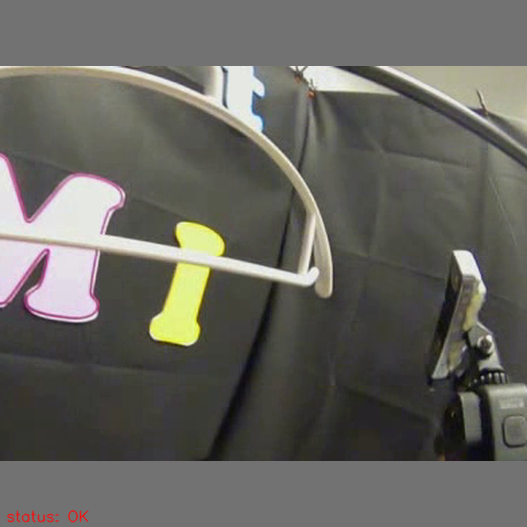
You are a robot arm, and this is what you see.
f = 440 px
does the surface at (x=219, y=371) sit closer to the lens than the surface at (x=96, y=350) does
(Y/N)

N

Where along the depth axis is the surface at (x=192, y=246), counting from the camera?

Approx. 945 millimetres

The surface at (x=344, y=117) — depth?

Approx. 1377 millimetres

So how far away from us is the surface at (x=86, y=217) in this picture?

Approx. 715 millimetres

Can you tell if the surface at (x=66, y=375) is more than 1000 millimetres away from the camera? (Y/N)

N

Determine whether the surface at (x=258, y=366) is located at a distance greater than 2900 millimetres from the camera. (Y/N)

N

